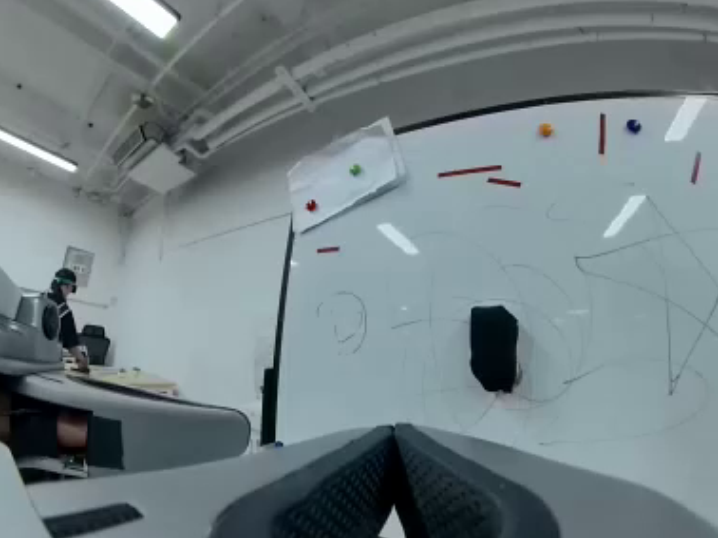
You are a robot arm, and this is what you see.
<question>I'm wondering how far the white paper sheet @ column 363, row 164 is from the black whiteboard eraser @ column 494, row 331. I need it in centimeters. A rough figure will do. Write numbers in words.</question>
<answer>fifty centimetres</answer>
